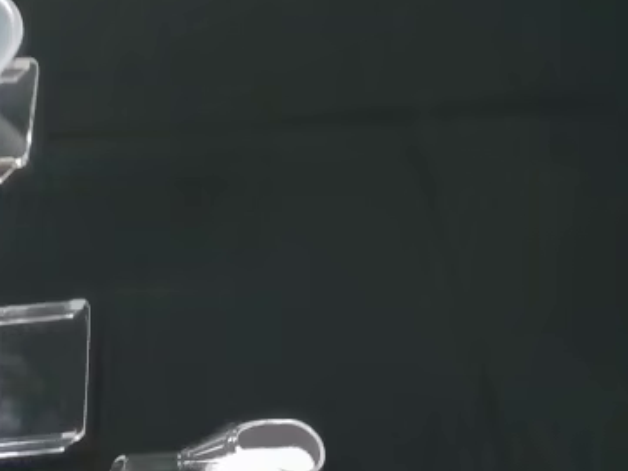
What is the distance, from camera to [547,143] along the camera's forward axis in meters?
0.74

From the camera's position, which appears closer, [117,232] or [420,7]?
[117,232]

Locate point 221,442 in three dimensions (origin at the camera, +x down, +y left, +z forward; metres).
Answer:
(0.104, 0.047, 0.544)

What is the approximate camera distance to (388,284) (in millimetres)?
644

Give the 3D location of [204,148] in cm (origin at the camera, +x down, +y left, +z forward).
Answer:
(-6.0, 7.6, 73.3)

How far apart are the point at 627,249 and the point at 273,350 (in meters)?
0.23

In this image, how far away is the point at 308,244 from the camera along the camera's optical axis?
66.6cm

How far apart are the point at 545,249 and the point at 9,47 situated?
36.8cm

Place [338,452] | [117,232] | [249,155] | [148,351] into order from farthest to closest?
1. [249,155]
2. [117,232]
3. [148,351]
4. [338,452]

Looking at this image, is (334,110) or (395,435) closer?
(395,435)

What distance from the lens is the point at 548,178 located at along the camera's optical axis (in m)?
0.72

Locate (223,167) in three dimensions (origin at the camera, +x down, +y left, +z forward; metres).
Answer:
(-0.046, 0.061, 0.718)

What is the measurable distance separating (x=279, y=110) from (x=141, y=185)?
12.3 cm

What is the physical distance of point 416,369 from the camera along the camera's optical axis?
598 millimetres

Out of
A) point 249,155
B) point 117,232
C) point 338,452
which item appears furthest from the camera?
point 249,155

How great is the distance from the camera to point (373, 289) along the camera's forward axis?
25.19 inches

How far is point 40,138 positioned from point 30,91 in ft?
0.91

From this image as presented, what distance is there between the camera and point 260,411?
57.6 centimetres

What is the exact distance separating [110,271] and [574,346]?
27.6 cm

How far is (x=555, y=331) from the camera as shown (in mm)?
621

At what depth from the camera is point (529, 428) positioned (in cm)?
57.2

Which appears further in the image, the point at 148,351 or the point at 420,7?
the point at 420,7

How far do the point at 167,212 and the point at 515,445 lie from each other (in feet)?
0.86
